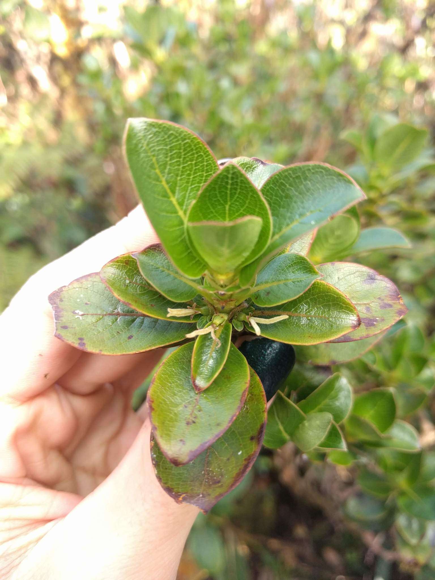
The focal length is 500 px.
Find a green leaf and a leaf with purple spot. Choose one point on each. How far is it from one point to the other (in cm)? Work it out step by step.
Green leaf: pixel (169, 181), depth ~ 12.7 cm
Leaf with purple spot: pixel (108, 321), depth ~ 14.5 cm
Difference in the image plane ~ 4.2 cm
Depth difference = 14.5 - 12.7 = 1.8 cm
Total distance = sqrt(difference in the image plane**2 + depth difference**2) = sqrt(4.2**2 + 1.8**2) = 4.6 cm
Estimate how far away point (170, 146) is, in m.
0.125
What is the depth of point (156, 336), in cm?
14.3
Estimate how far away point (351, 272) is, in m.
0.154
